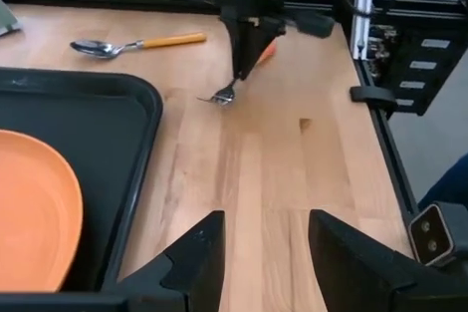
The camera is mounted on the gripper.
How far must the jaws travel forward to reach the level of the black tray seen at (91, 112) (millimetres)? 282
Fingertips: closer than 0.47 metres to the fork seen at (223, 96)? Yes.
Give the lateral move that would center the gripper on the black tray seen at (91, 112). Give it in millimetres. 185 to the left
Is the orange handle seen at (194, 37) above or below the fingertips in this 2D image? Above.
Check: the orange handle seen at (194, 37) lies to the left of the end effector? Yes.
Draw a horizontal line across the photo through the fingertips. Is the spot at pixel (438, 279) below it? Yes.
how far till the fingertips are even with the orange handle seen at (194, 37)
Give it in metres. 0.421
